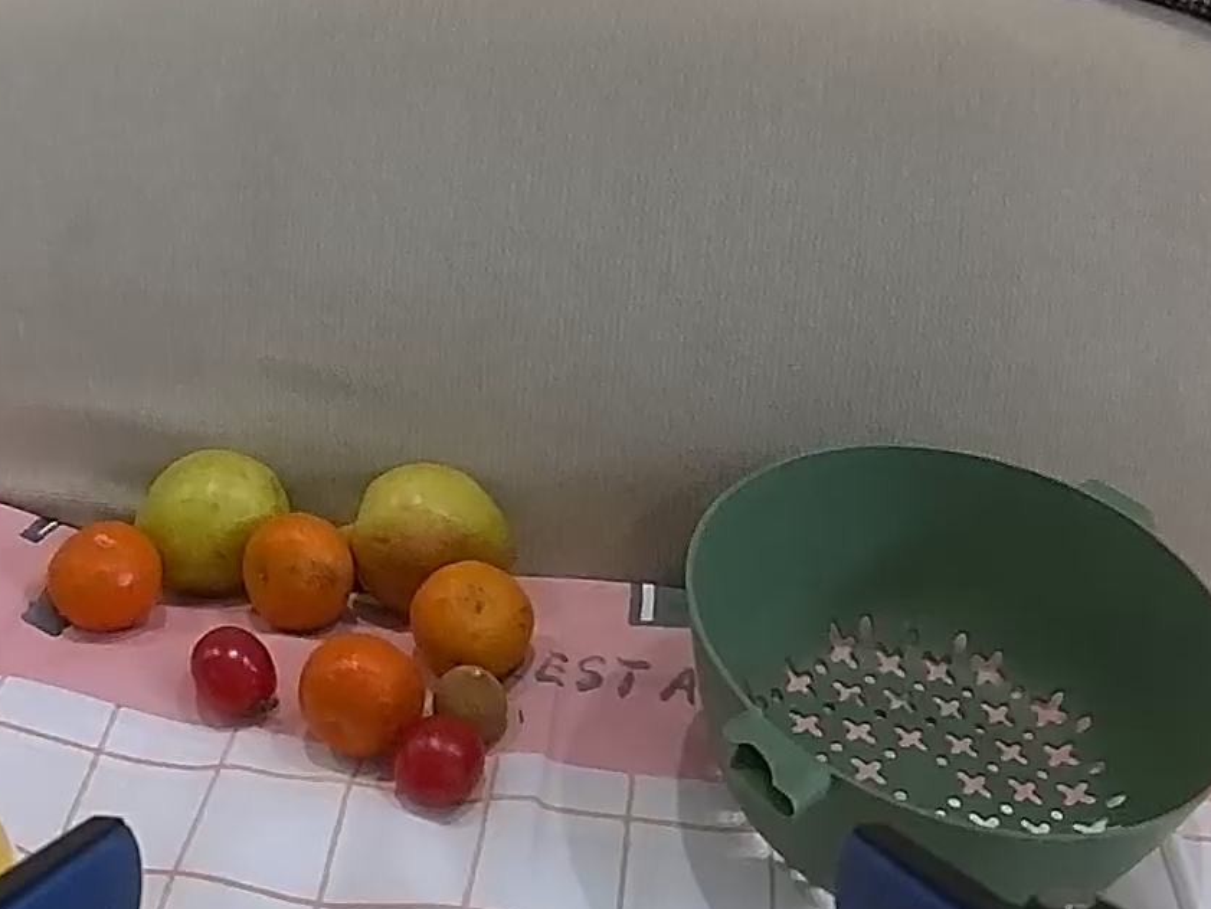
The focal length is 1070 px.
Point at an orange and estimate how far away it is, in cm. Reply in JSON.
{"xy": [295, 556], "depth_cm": 38.9}
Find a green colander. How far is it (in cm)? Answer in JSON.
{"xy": [968, 653], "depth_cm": 40.0}
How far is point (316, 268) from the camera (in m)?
0.423
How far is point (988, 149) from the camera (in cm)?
37.9
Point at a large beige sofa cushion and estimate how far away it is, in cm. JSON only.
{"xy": [617, 218], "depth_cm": 40.4}
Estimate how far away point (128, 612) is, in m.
0.383
